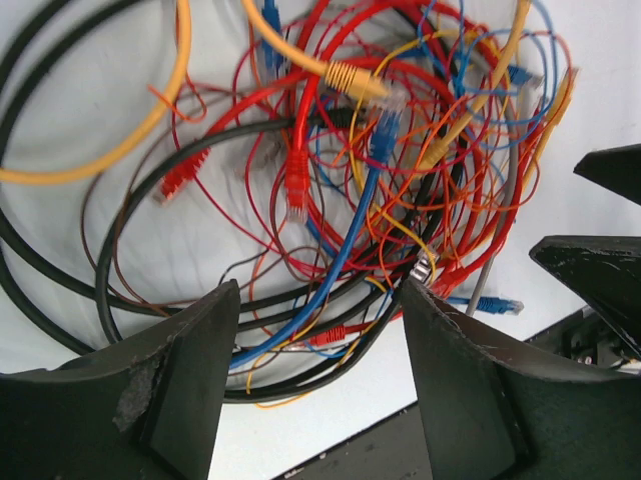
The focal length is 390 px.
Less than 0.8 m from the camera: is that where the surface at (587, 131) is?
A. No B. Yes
B
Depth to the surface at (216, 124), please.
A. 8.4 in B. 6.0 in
A
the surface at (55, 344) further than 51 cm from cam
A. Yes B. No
B
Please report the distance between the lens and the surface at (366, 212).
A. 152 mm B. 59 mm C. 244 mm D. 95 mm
C
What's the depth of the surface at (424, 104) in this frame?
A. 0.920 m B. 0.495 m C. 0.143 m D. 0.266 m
D
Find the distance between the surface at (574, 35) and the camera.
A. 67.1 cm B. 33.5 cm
B
